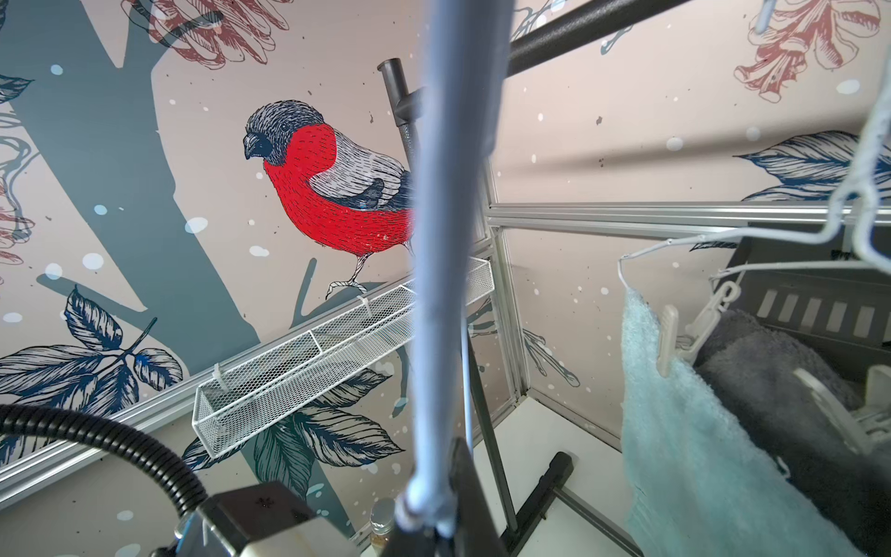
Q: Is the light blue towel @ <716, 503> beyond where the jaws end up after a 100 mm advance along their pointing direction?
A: No.
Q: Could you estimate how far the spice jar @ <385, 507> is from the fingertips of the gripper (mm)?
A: Approximately 31 mm.
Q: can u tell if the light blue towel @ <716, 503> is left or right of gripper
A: Right.
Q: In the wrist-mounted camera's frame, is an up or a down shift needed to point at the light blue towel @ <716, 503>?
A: Down.
